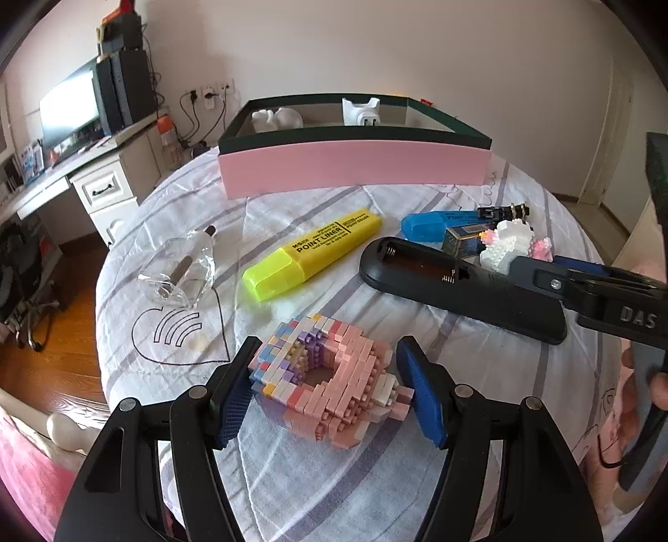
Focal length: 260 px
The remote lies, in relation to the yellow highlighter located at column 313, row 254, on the right side of it in the image.
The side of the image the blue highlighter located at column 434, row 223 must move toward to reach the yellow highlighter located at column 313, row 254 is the left.
